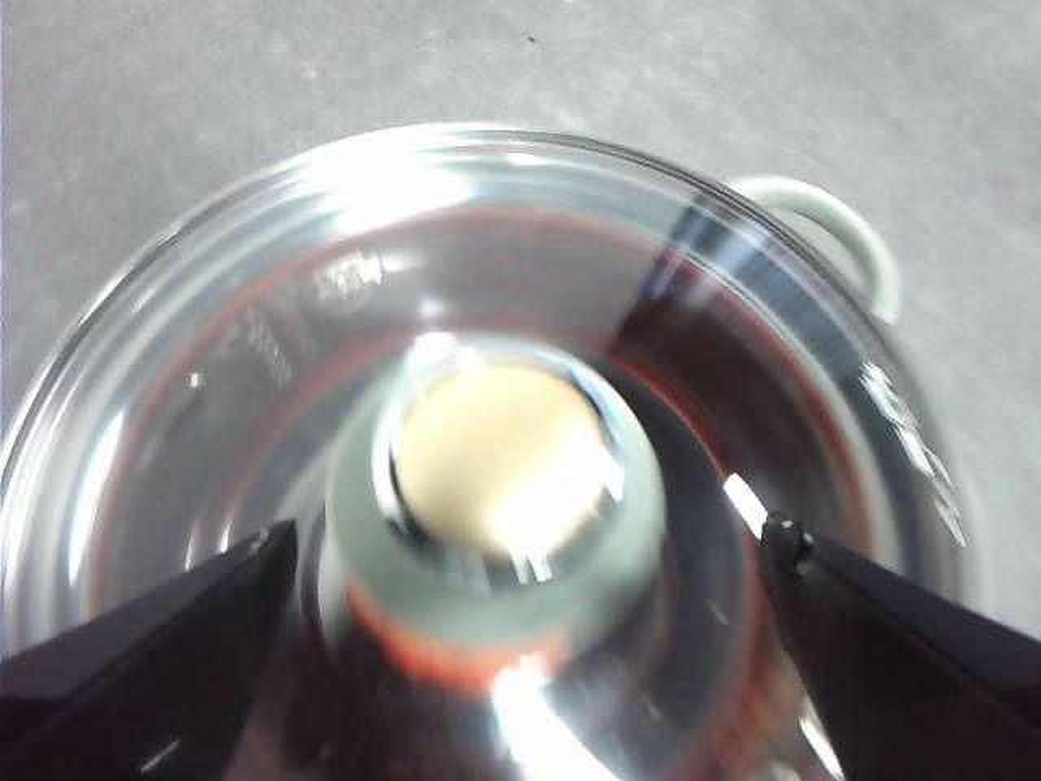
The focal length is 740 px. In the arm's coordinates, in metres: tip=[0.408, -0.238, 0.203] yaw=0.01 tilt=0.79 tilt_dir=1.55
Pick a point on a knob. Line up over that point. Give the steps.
Knob: at (496, 487)
Spot straight below the gripper: (531, 542)
Error right in the image ≈ -0.006 m
Error up in the image ≈ 0.010 m
Image right, in the arm's axes = (cos(yaw), sin(yaw)) = (cos(0.01), sin(0.01)) = (1.000, 0.010)
Image up, in the arm's axes = (-sin(yaw), cos(yaw)) = (-0.010, 1.000)
Move = error right * image right + error up * image up = -0.006 * (1.000, 0.010) + 0.010 * (-0.010, 1.000) = (-0.006, 0.010) m
New position = tip + move = (0.408, -0.238) + (-0.006, 0.010) = (0.402, -0.228) m
Length of the move = sqrt((-0.006)^2 + 0.010^2) = 0.012 m
Lined up before the move (within 0.02 m)? 0.012 < 0.02, so yes
